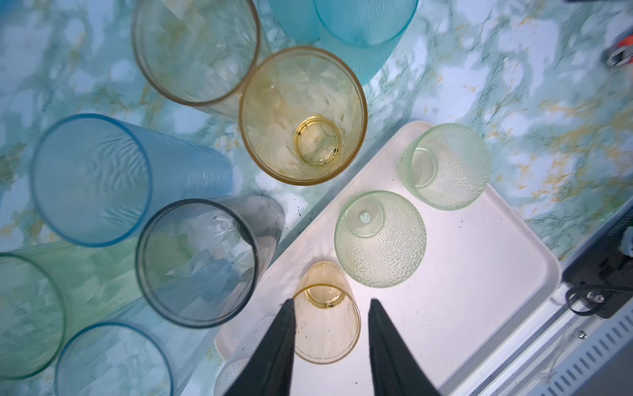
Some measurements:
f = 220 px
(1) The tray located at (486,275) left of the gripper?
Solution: No
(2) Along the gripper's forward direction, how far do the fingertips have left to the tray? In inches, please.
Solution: 5.5 inches
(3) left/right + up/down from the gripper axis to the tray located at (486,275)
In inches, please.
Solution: 7.9 inches right, 5.4 inches down
